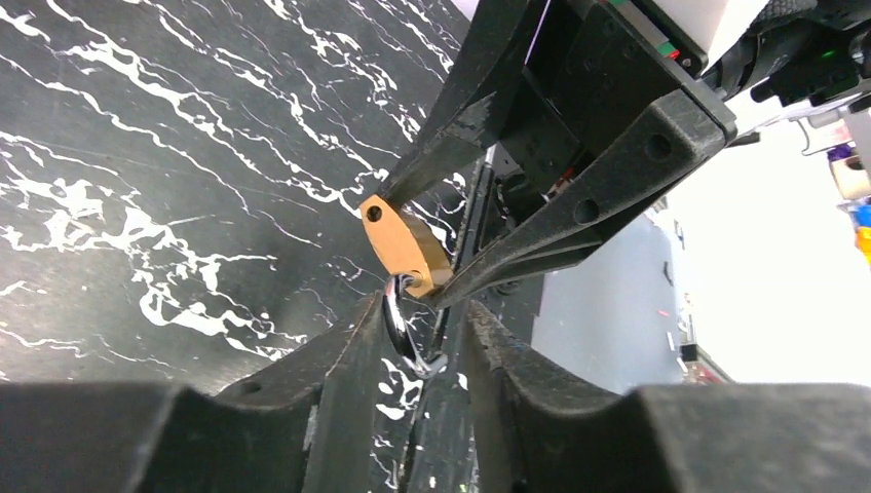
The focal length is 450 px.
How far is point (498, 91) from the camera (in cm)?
18.2
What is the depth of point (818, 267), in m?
2.099
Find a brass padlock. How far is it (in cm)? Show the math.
Position in the image: (407, 245)
Edges: (372, 197), (436, 289)
Apparent size = sqrt((436 - 372)^2 + (289 - 197)^2) = 112 px
Actual size: about 4.9 cm
Distance = focal length * actual size / apparent size = 450 * 4.9 / 112 = 19.7 cm
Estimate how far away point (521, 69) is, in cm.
17.8
